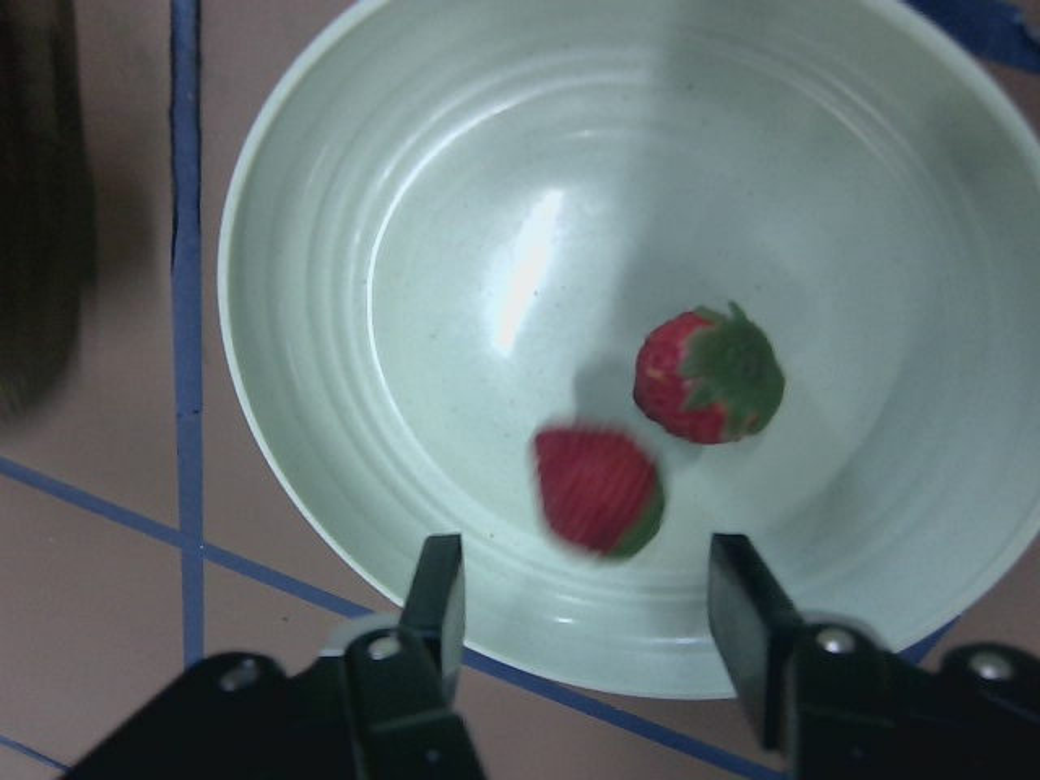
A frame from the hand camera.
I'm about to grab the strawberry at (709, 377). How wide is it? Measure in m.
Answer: To grasp the strawberry at (709, 377), the gripper must open about 0.033 m.
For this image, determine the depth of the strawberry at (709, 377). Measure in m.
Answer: The range from the camera to the strawberry at (709, 377) is 0.170 m.
